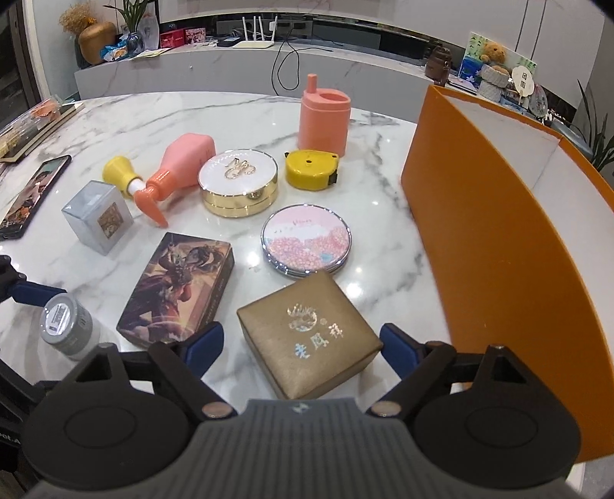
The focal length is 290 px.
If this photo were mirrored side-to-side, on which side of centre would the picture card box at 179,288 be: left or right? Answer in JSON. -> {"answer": "right"}
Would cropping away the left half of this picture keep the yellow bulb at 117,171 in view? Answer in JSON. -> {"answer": "no"}
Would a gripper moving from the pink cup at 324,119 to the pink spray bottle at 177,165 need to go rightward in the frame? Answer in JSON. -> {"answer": "no"}
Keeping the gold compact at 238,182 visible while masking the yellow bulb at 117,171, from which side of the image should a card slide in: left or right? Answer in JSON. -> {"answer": "left"}
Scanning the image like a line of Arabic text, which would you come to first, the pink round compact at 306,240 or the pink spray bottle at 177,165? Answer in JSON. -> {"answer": "the pink round compact"}
